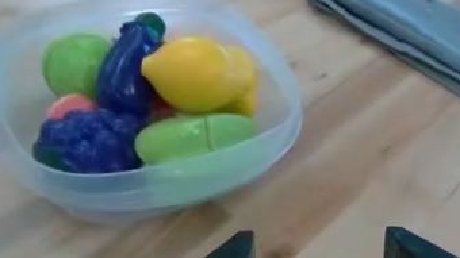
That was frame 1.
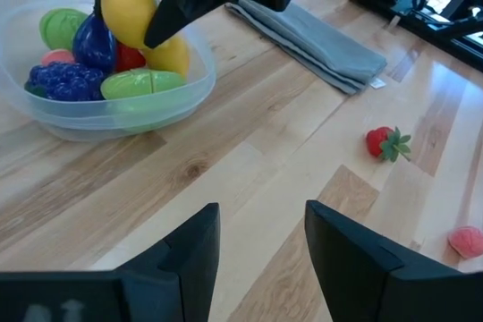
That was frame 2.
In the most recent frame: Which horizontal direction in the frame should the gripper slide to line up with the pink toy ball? Right
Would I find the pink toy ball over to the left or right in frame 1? Left
